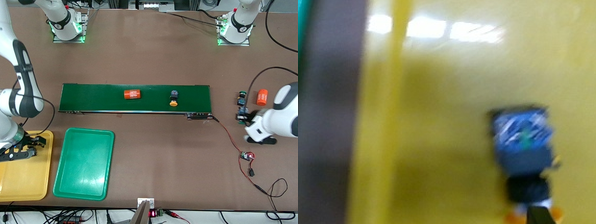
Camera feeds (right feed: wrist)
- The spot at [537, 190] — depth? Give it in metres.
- Roughly 0.27 m from the viewpoint.
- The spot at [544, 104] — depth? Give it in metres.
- Roughly 0.29 m from the viewpoint.
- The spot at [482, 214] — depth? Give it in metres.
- Roughly 0.29 m from the viewpoint.
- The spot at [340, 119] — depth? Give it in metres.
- Roughly 0.27 m from the viewpoint.
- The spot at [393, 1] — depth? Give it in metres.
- Roughly 0.24 m from the viewpoint.
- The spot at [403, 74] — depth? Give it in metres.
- Roughly 0.27 m from the viewpoint.
